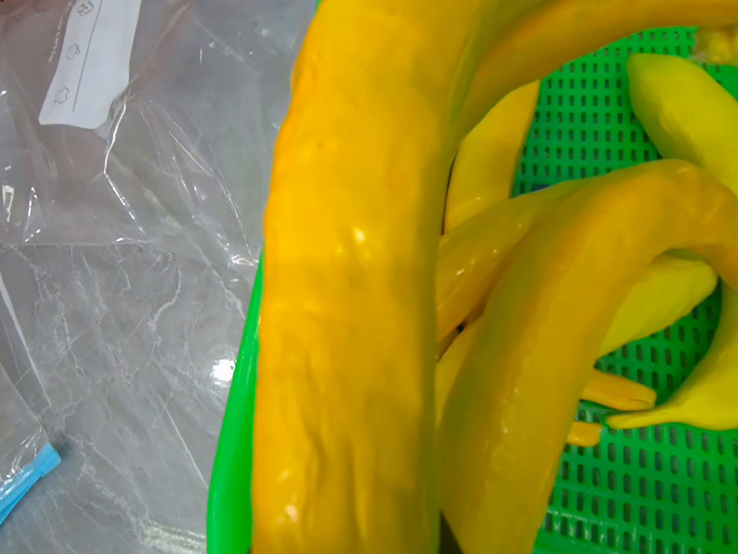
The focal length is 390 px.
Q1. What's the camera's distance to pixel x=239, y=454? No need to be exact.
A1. 13 centimeters

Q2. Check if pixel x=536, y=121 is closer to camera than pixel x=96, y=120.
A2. no

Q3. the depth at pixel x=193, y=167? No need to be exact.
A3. 29 centimeters

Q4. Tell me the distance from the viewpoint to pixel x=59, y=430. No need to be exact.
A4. 25 centimeters

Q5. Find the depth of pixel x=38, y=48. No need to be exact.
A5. 23 centimeters

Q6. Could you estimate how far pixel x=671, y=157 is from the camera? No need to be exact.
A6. 21 centimeters

